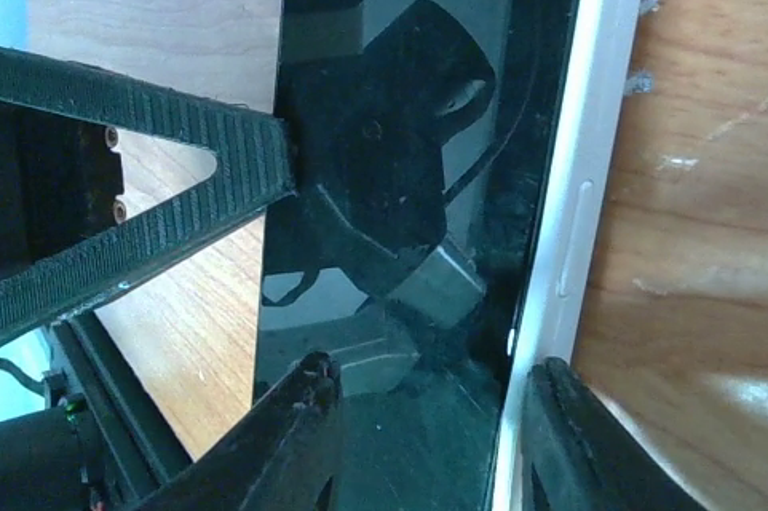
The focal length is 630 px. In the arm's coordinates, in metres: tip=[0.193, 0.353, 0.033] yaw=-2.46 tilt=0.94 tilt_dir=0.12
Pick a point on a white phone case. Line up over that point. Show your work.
White phone case: at (613, 26)
Spot straight below the gripper: (467, 369)
Gap right in the image: about 0.023 m
Gap up in the image: about 0.052 m
Image right, in the arm's axes = (cos(yaw), sin(yaw)) = (cos(-2.46), sin(-2.46)) = (-0.777, -0.630)
Image up, in the arm's axes = (-sin(yaw), cos(yaw)) = (0.630, -0.777)
Move = gap right * image right + gap up * image up = 0.023 * (-0.777, -0.630) + 0.052 * (0.630, -0.777) = (0.015, -0.055) m
Goal = tip + move = (0.193, 0.353) + (0.015, -0.055) = (0.208, 0.298) m
Length of the move = sqrt(0.015^2 + (-0.055)^2) = 0.057 m
Lined up already (within 0.02 m)? 0.057 >= 0.02, so no
